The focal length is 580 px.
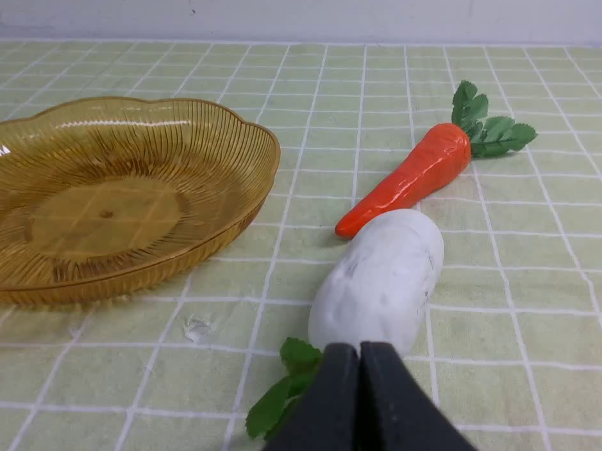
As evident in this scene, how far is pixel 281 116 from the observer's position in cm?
56.7

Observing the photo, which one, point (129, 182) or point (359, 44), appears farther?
point (359, 44)

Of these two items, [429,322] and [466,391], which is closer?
[466,391]

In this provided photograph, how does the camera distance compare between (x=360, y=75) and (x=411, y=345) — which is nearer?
(x=411, y=345)

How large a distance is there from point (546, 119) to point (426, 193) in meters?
0.20

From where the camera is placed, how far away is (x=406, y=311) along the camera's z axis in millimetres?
274

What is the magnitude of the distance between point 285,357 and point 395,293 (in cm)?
6.3

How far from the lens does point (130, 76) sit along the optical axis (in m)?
0.67

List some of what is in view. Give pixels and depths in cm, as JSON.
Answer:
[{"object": "amber plate", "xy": [250, 141], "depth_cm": 45.1}, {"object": "small white scrap", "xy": [196, 327], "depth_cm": 33.1}]

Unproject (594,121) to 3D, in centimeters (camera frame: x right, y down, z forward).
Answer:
(27.5, -9.8, 53.2)

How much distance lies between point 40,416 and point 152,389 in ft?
0.17

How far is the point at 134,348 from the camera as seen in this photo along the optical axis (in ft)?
1.05

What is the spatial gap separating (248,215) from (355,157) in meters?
0.16

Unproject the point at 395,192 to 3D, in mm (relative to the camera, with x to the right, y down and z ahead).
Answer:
(66, -23, 401)

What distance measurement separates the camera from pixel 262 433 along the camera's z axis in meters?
0.23

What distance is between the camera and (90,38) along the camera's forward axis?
0.78 metres

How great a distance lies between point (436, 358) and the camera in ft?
0.99

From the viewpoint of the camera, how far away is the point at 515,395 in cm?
28.0
